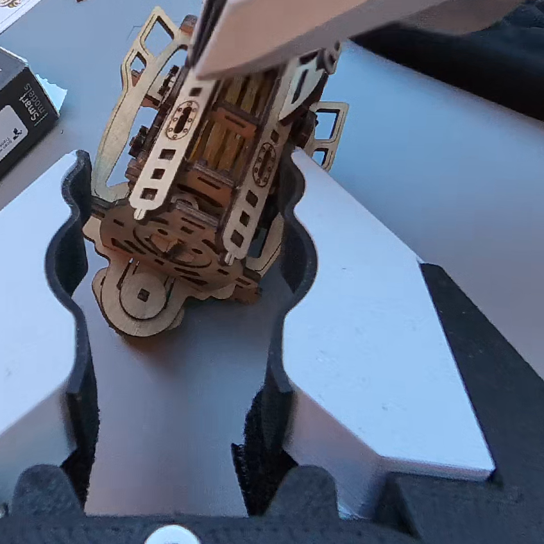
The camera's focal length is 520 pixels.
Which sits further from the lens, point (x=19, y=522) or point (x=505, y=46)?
point (x=505, y=46)

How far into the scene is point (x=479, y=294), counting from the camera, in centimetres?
19.0 centimeters

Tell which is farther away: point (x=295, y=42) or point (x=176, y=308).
point (x=176, y=308)

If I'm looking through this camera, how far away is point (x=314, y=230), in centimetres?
10.3 centimeters

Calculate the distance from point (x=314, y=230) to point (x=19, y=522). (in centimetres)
6.9 centimeters

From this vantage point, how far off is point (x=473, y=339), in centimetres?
8.6 centimeters

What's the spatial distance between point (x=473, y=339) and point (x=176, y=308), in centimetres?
10.4 centimeters

